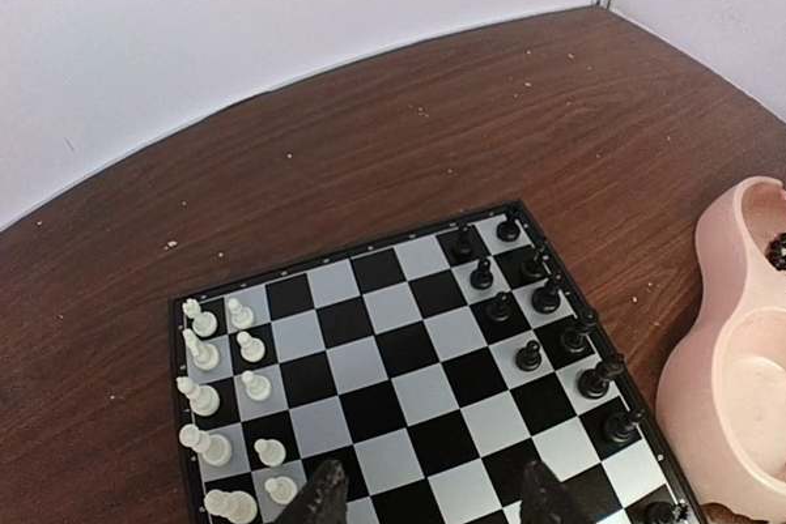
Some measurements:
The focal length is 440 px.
- Need the left-right offset of the black pawn seen at x=527, y=358 wrt the fingertips. A rough figure will do. Say it as you would aloud.
- six centimetres right
- Which is in closer range of the fingertips, the smooth pink two-bowl dish seen at x=748, y=384 or the board seen at x=399, y=384?
- the board
